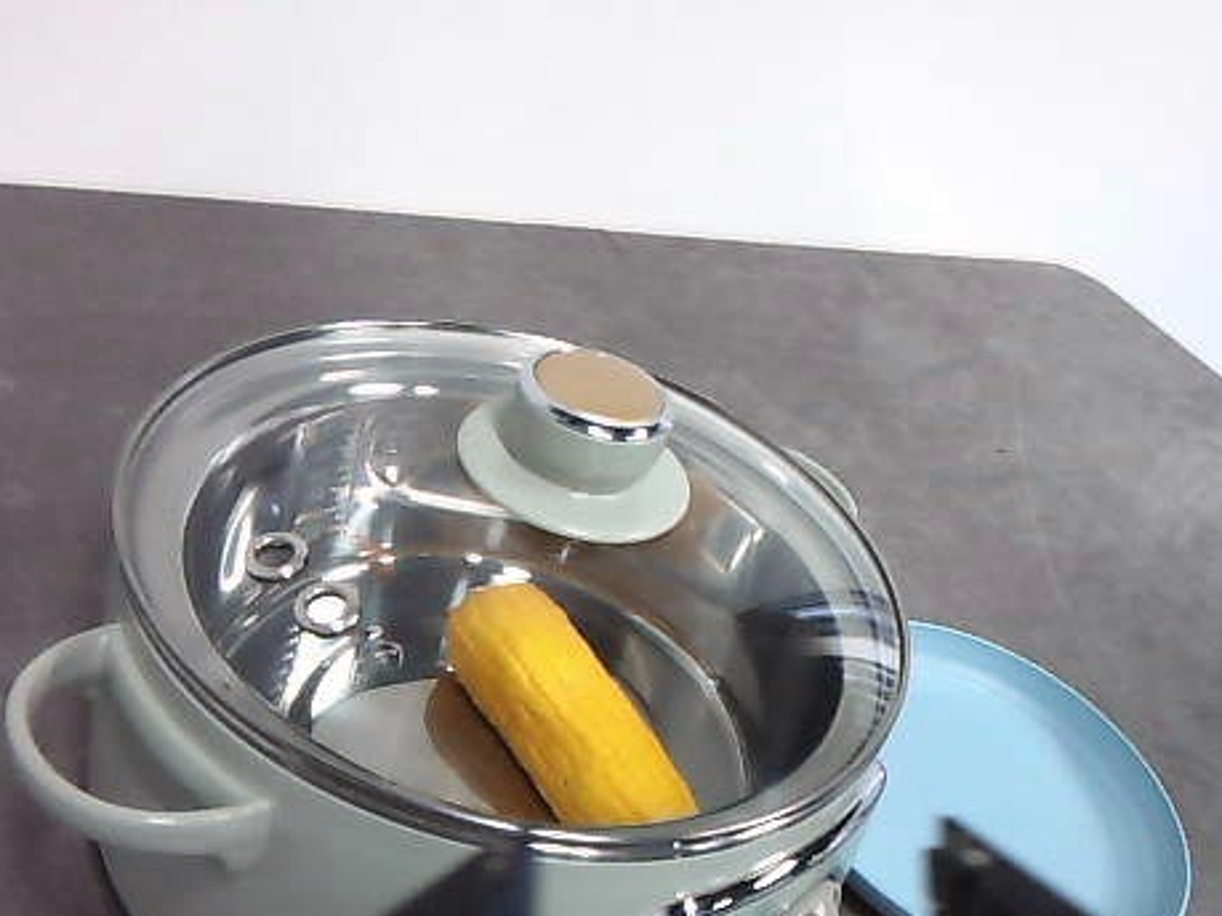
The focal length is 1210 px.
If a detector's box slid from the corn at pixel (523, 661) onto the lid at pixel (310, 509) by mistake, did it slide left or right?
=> left
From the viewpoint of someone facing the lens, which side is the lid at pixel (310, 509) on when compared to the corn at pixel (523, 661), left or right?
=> right
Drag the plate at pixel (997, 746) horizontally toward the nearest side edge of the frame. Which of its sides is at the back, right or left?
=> left
